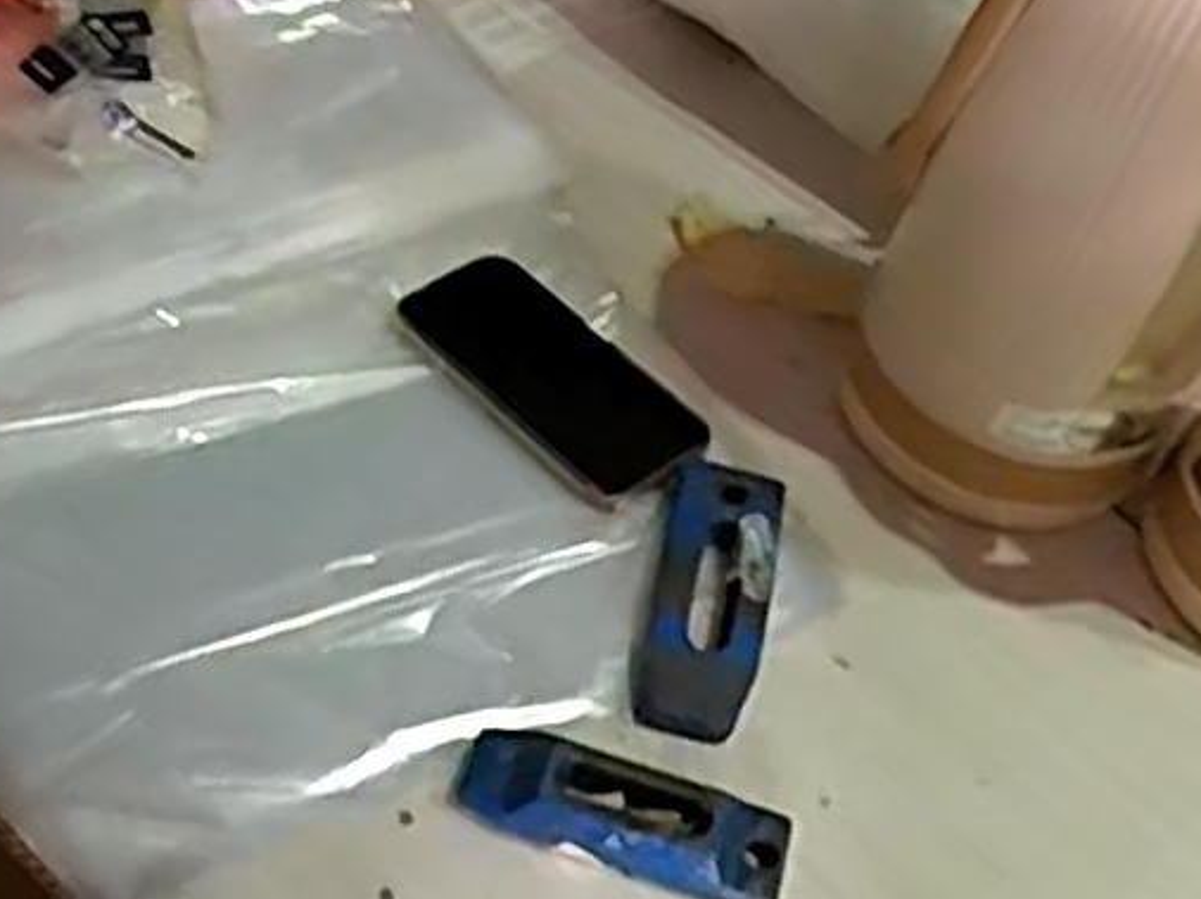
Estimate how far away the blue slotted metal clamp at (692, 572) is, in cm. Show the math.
Opposite edges: (731, 466), (679, 737)
True span ~ 12.4 cm
Span in pixels = sqrt((731 - 679)**2 + (737 - 466)**2) = 276 px
Focal length ~ 1610 px
Depth = focal length * true span / span in pixels = 1610 * 12.4 / 276 = 72.3 cm
